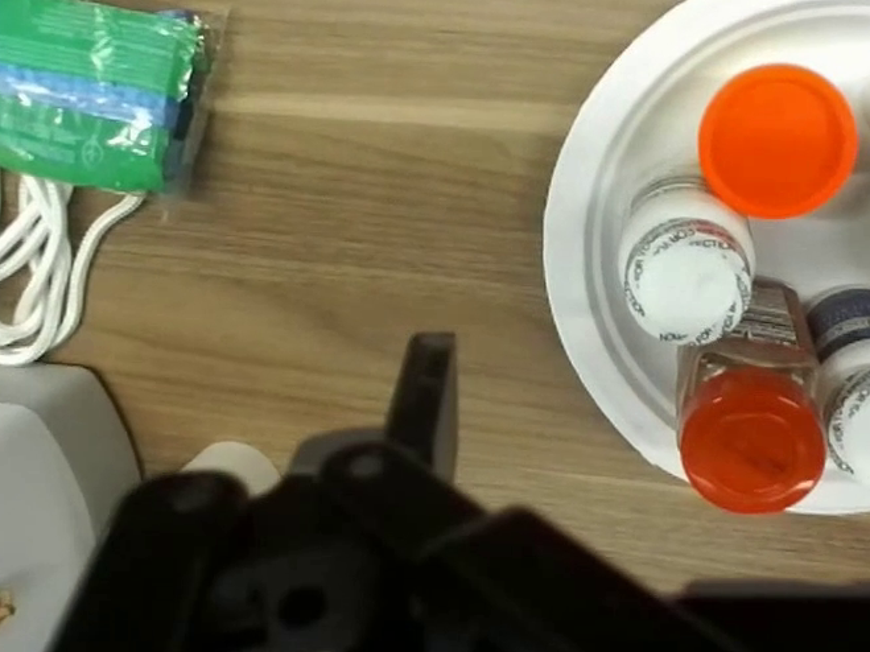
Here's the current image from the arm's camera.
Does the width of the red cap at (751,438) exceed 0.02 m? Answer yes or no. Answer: Yes.
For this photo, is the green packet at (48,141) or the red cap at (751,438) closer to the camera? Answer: The red cap is closer to the camera.
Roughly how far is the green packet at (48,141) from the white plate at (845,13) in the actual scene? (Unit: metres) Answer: The distance is about 0.300 m.
